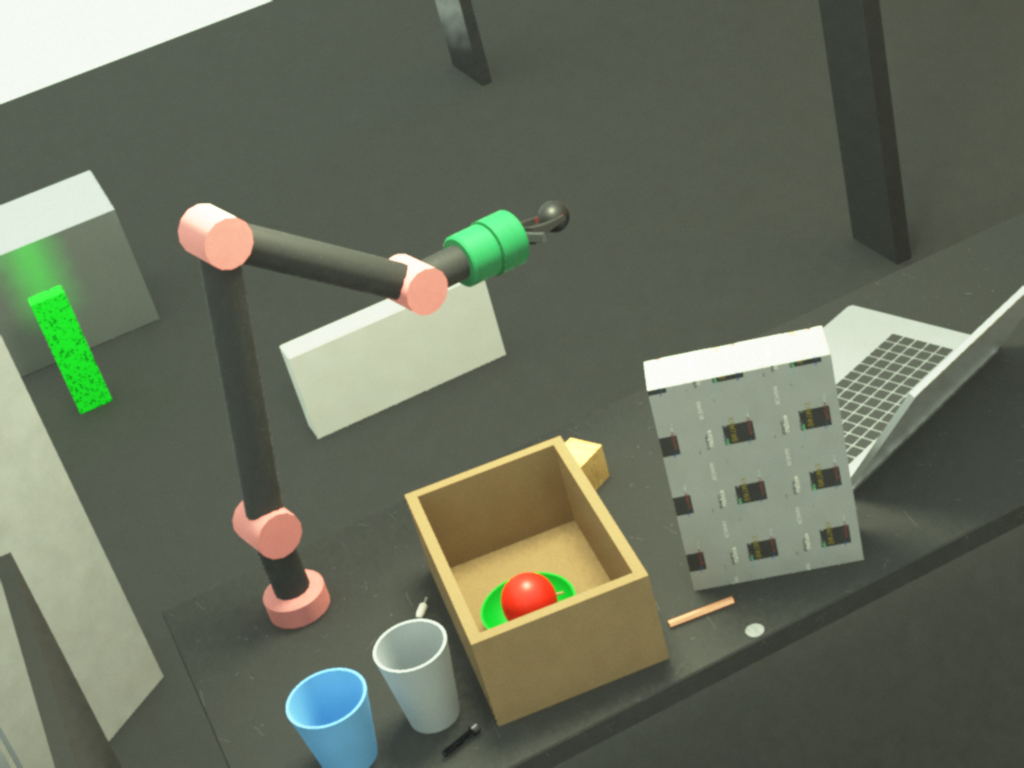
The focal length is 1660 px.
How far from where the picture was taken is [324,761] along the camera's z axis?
1.763 metres

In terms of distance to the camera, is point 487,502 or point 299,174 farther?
point 299,174

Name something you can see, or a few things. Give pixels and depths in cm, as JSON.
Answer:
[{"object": "cup", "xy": [329, 706], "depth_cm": 180.5}, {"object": "ball", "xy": [553, 213], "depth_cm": 206.3}]

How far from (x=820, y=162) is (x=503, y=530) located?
2255mm

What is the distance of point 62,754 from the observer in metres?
1.662

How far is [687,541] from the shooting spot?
72.90 inches

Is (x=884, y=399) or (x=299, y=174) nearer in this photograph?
(x=884, y=399)

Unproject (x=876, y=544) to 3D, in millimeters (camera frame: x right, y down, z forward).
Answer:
(414, 182, 1884)

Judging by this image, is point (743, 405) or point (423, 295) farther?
point (423, 295)

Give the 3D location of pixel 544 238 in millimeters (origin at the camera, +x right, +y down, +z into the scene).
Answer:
(39, -175, 1995)

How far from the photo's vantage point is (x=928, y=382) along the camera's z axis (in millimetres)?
1800

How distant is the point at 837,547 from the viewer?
1.857 metres

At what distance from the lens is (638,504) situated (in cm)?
204.9

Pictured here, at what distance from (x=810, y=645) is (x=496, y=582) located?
86.5 centimetres

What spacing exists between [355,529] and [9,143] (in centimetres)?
377.5

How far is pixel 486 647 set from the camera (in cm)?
173.0

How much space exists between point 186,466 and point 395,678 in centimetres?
190.8

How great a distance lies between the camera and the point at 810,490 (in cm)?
181.4
